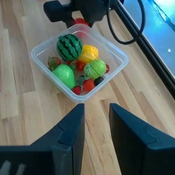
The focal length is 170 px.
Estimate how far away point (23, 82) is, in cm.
40.6
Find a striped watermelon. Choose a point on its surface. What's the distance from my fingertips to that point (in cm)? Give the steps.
Where the fingertips would meet: pixel (97, 110), depth ≈ 10.9 cm
Striped watermelon: pixel (69, 46), depth ≈ 38.3 cm
Ahead = object depth - fingertip depth = 38.3 - 10.9 = 27.4 cm
Right of the fingertips ≈ -3.7 cm
Down from the fingertips ≈ -9.8 cm
Straight-line distance = sqrt(ahead^2 + right^2 + down^2) = sqrt(27.4^2 + (-3.7)^2 + (-9.8)^2) = 29.3 cm
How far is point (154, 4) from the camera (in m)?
2.427
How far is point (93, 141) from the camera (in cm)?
35.0
